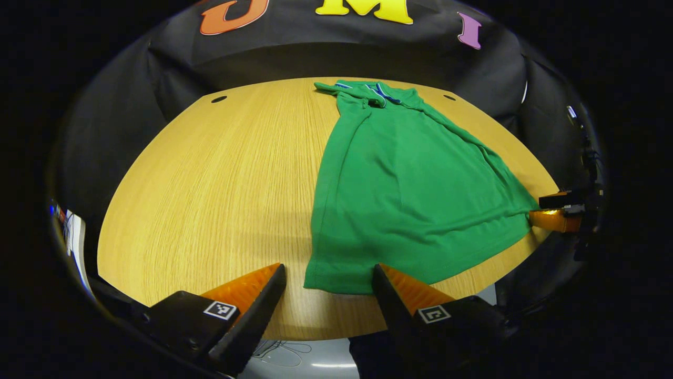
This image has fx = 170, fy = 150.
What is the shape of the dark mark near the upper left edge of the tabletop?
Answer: A small oval
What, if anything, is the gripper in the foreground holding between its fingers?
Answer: The foreground gripper does not appear to be holding anything between its fingers.
What's the distance to the point at (192, 170) from the camera position in millimeters?
Answer: 190 mm
Estimate how far from the lens the green shirt near (410, 184) is. (Unit: millimeters)
Answer: 188 mm
How far is the green shirt near (410, 184) away from the table near (221, 179) in millimeters?
Answer: 241 mm
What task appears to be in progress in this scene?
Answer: A garment on a table appears to be being handled, possibly for folding.
For the point at (227, 240) and the table near (221, 179), which is farther from the camera?
Answer: the table near (221, 179)
